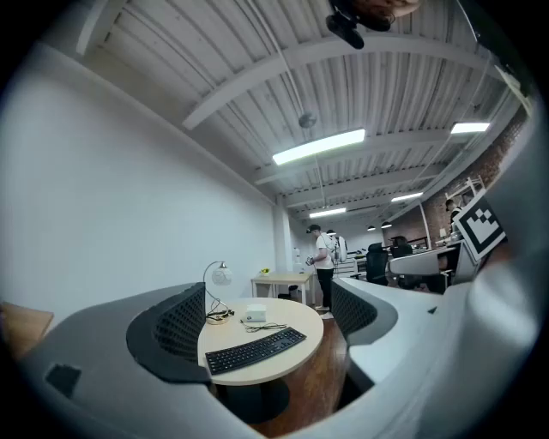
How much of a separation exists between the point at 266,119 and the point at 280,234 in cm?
273.9

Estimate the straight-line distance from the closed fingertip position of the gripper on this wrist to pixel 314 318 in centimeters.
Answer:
82.5

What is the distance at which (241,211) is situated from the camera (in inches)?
93.75

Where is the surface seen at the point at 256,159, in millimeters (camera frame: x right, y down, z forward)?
(-306, -1196, 2436)

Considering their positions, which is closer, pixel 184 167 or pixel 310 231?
pixel 184 167

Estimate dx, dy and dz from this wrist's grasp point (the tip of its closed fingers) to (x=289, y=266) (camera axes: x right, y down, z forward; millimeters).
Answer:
(461, 1240, 3283)

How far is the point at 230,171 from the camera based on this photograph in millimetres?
2113

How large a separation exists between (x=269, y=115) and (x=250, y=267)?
253.0 cm

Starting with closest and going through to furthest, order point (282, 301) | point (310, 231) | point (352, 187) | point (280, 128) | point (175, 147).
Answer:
point (282, 301)
point (175, 147)
point (280, 128)
point (310, 231)
point (352, 187)

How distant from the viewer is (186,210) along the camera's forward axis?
1367mm

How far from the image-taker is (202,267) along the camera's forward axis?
4.684ft

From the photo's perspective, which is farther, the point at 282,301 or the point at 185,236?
the point at 185,236

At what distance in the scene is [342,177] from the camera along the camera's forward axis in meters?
3.274

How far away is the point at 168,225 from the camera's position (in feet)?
3.739

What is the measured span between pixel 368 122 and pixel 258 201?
2724mm

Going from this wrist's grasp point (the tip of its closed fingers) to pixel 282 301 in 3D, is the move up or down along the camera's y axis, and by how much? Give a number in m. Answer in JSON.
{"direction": "down", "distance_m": 0.691}

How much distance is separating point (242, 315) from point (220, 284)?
1.000 feet

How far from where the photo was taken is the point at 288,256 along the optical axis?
3471 mm

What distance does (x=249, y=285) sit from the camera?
2.164 metres

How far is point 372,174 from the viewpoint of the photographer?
3066 mm

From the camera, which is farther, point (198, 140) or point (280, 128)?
point (280, 128)

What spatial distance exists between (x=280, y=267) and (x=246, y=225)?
63.63 inches

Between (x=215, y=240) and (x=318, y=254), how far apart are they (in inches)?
61.56

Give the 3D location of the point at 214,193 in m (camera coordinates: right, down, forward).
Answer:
(-0.857, -0.383, 1.824)

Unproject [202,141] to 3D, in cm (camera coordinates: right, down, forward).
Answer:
(-97.7, -108.8, 154.1)

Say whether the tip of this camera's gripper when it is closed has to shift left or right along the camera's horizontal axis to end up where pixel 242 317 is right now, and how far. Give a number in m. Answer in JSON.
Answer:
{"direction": "left", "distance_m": 0.212}

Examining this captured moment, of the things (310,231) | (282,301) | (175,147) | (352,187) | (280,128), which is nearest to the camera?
(282,301)
